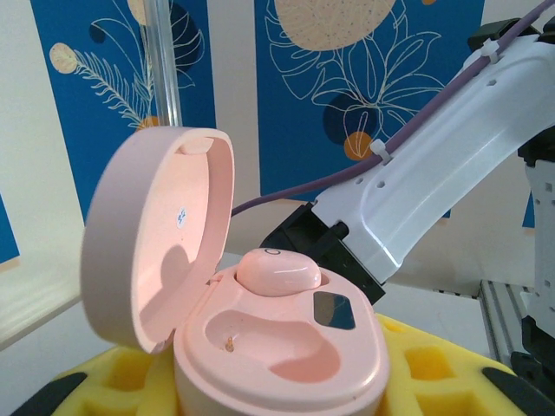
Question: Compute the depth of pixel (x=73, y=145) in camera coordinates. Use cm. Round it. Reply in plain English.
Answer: The range from the camera to pixel (x=73, y=145) is 63 cm.

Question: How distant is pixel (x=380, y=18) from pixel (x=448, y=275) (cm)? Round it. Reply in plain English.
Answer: A straight line from pixel (x=448, y=275) to pixel (x=380, y=18) would be 53 cm long.

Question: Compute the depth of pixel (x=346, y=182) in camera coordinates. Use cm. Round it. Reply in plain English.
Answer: Judging by eye, pixel (x=346, y=182) is 24 cm from the camera.

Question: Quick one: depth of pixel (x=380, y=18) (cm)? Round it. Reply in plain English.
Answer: Looking through the camera, pixel (x=380, y=18) is about 62 cm away.

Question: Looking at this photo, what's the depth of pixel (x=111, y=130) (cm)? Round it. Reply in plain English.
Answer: In camera coordinates, pixel (x=111, y=130) has a depth of 70 cm.

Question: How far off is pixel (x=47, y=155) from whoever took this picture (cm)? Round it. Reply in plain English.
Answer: Pixel (x=47, y=155) sits 59 cm from the camera.

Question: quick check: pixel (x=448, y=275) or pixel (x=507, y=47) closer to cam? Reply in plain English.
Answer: Between pixel (x=448, y=275) and pixel (x=507, y=47), the one more in the foreground is pixel (x=507, y=47).

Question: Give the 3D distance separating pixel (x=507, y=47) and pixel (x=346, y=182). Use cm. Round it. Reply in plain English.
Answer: Pixel (x=507, y=47) and pixel (x=346, y=182) sit about 14 cm from each other.

